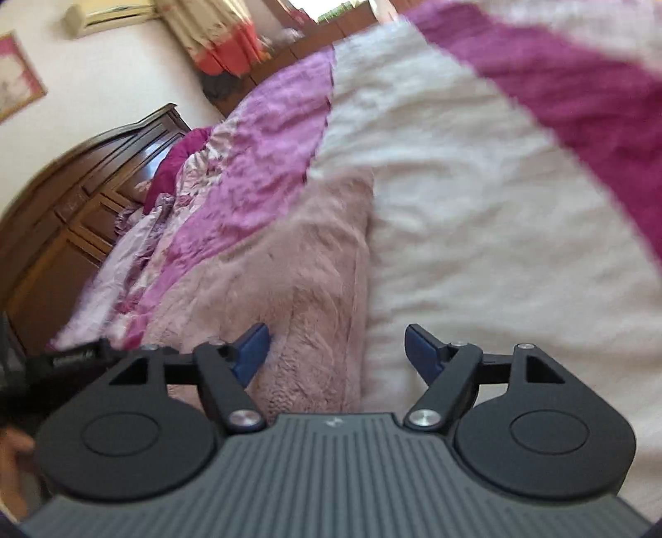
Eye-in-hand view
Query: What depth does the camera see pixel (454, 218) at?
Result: approx. 0.205 m
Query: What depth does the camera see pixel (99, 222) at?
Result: approx. 1.064 m
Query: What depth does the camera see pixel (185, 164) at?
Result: approx. 1.102 m
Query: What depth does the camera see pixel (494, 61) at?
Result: approx. 0.351 m
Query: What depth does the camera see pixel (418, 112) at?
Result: approx. 0.374 m
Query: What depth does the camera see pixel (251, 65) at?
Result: approx. 1.993 m
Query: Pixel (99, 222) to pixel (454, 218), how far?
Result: approx. 1.424 m
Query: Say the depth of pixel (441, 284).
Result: approx. 0.176 m
